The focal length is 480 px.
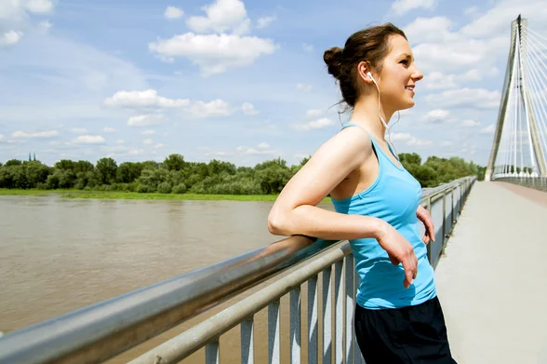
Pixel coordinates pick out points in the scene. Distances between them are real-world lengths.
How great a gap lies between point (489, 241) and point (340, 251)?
20.8 ft

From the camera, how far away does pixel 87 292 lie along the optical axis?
1352 cm

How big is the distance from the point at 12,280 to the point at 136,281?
14.8 feet

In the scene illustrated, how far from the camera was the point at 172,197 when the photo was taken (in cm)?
6645

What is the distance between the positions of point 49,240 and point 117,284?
1144 centimetres

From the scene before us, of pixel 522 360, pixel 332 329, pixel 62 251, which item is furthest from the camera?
pixel 62 251

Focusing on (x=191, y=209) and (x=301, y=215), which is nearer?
(x=301, y=215)

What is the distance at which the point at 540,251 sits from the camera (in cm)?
648

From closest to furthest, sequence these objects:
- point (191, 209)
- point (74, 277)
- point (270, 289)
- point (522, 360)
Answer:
point (270, 289) < point (522, 360) < point (74, 277) < point (191, 209)

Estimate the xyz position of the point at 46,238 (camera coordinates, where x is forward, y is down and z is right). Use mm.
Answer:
(24346, 2909, -11608)

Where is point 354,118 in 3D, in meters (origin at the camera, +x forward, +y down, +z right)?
(1.55, -0.21, 0.26)

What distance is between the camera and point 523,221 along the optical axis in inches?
395

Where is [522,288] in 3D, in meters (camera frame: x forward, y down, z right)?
(4.69, 1.04, 2.45)

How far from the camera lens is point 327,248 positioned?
5.25 ft

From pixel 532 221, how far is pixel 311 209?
10.2 m

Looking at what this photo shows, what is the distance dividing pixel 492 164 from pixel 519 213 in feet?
167

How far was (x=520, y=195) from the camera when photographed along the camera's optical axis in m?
20.0

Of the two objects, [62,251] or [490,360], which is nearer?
[490,360]

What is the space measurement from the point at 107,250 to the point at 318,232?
20.7 meters

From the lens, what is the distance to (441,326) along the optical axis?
4.86 feet

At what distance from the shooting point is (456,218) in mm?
9726

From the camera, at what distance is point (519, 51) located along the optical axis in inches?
1626

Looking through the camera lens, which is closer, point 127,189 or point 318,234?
point 318,234
